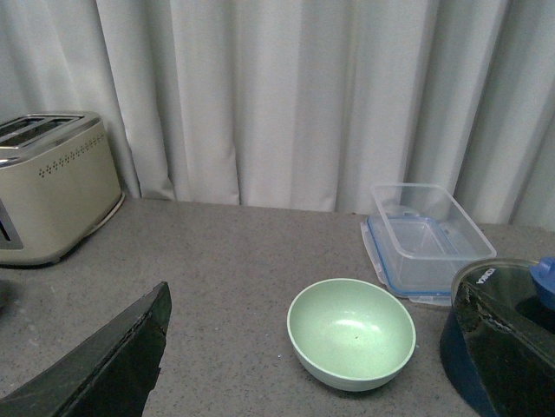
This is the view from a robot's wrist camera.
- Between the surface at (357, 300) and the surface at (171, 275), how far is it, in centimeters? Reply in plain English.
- The segment joining the surface at (171, 275) and the surface at (357, 300) has a length of 27.9 cm.
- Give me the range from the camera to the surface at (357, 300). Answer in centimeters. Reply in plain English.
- The camera sees the surface at (357, 300) at a depth of 42.7 cm.
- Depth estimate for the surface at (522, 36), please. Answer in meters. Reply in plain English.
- The z-distance from the camera to the surface at (522, 36) is 0.521 m.
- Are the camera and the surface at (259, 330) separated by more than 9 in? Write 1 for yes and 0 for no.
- 1
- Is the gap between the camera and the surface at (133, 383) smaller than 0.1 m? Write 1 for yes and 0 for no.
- 1
